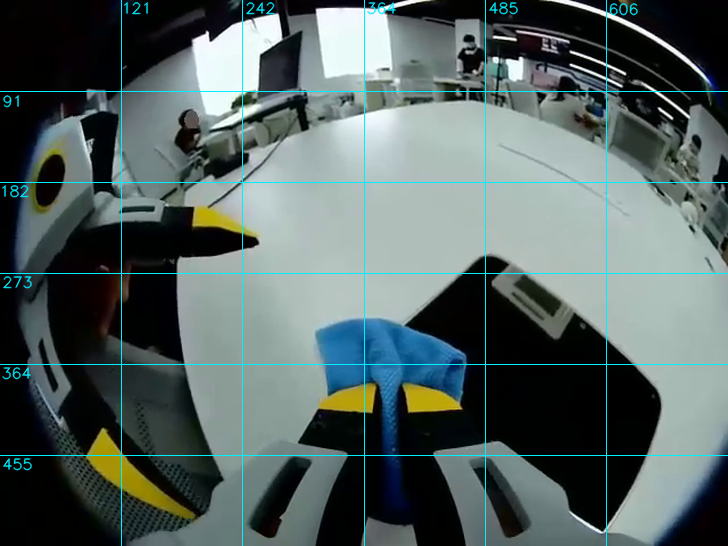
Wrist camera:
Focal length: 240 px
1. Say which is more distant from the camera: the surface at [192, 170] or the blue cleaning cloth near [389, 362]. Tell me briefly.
I think the surface at [192, 170].
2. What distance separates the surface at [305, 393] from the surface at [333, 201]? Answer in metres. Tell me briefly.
0.215 meters
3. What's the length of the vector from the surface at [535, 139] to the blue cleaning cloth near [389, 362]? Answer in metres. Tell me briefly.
I'd say 0.657 meters.
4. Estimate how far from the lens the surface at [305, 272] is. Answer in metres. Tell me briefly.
Close to 0.203 meters.
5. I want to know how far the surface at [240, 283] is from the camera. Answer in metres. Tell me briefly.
Looks like 0.203 meters.
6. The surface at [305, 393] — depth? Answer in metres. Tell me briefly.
The depth is 0.136 meters.
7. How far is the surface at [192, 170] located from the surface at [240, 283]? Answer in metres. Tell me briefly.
Approximately 2.624 meters.
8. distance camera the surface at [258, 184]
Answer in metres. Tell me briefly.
The surface at [258, 184] sits about 0.350 meters away.
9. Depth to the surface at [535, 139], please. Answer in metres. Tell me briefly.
0.446 meters from the camera.
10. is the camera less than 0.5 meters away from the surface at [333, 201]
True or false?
True
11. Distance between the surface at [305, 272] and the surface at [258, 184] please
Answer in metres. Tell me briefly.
About 0.255 meters, straight-line.
